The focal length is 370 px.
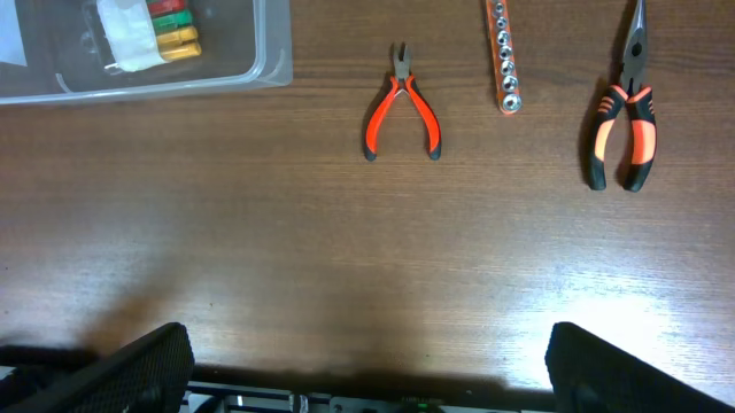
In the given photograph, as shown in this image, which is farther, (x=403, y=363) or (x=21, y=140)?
(x=21, y=140)

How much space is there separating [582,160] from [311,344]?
34.2 cm

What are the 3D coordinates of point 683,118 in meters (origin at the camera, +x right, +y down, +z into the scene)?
(0.285, -0.077, 0.328)

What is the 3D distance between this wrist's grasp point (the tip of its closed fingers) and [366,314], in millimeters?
325

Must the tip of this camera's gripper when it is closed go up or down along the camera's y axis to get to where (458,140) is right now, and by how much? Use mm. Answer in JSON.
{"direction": "up", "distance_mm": 98}

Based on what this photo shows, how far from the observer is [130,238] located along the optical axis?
443mm

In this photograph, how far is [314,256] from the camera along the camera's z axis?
407 millimetres

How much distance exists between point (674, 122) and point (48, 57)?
0.653m

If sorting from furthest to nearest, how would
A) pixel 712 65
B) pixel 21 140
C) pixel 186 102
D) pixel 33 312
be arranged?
1. pixel 33 312
2. pixel 21 140
3. pixel 186 102
4. pixel 712 65

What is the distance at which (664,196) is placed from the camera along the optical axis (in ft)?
1.119

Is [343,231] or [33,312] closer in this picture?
[343,231]

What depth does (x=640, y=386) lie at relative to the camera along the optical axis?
6.4 centimetres

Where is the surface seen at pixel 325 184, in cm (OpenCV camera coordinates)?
(-4.0, -2.2, 39.2)

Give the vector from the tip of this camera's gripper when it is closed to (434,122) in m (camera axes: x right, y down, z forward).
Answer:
(0.067, -0.114, 0.260)

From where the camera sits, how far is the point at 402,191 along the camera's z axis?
38.0 centimetres

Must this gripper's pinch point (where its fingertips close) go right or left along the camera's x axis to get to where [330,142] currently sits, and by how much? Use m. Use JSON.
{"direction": "left", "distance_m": 0.035}

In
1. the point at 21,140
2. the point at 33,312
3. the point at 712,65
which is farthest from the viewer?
the point at 33,312

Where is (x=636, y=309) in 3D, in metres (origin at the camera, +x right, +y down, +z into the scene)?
(0.267, 0.101, 0.361)

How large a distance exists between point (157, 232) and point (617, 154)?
1.614 feet

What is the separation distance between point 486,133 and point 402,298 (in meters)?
0.190

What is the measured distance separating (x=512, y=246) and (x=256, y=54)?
292mm

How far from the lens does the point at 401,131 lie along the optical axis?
0.371 m

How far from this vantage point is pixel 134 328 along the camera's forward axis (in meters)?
0.463

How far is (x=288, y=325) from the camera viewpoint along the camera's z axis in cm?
42.6

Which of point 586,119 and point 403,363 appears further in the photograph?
point 403,363

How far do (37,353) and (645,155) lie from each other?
749 millimetres

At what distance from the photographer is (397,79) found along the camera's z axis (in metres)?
0.355
